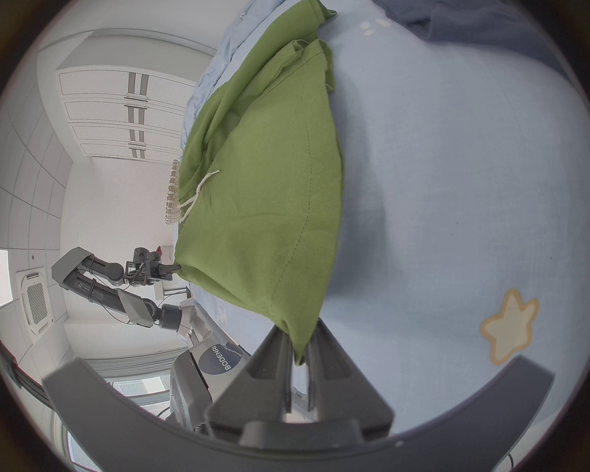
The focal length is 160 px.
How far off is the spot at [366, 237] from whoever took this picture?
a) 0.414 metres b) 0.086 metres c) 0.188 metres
b) 0.086 metres
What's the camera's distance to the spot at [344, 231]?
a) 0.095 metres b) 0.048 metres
a) 0.095 metres
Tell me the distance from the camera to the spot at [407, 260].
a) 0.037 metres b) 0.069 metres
b) 0.069 metres
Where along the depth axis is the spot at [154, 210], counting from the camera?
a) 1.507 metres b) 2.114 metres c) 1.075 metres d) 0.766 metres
b) 2.114 metres
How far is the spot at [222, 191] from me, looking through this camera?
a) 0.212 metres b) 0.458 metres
a) 0.212 metres
